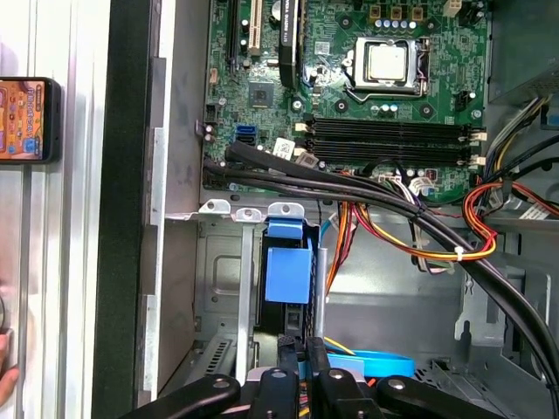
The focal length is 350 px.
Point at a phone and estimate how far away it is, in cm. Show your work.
Location: (30, 99)
Endpoints: (31, 77), (31, 162)
Size in pixels = 162 − 77 = 85 px
Real size ≈ 7.9 cm
Distance = focal length × real size / size in pixels = 350 × 7.9 / 85 = 32.5 cm
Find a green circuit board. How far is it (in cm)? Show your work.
Location: (458, 47)
Endpoints: (207, 80), (485, 80)
Size in pixels = 485 − 207 = 278 px
Real size ≈ 24.6 cm
Distance = focal length × real size / size in pixels = 350 × 24.6 / 278 = 31.0 cm
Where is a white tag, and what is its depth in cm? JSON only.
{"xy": [536, 211], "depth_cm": 26.2}
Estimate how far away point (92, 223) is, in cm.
33.1
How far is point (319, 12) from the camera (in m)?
0.305
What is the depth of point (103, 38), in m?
0.329
